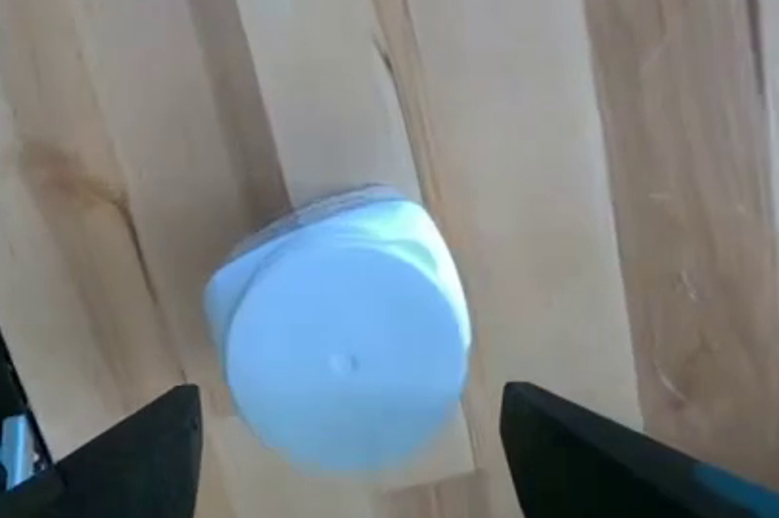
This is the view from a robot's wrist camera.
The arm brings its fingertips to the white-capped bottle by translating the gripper 0.4cm left, 1.3cm up and 0.5cm back.
